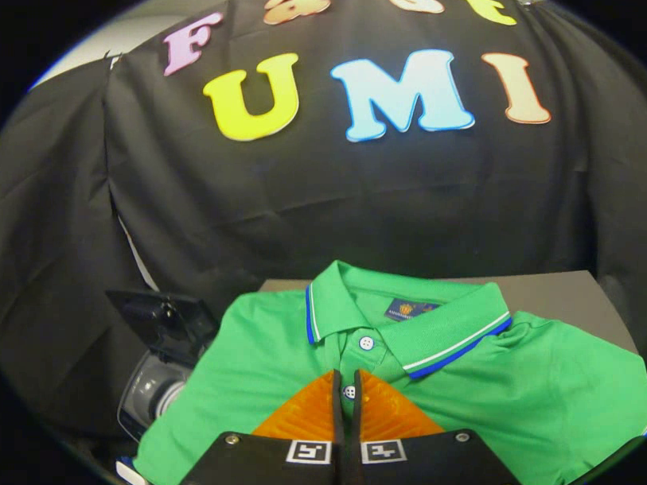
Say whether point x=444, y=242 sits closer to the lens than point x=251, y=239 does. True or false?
True.

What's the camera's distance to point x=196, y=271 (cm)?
90

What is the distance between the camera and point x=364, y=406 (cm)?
9

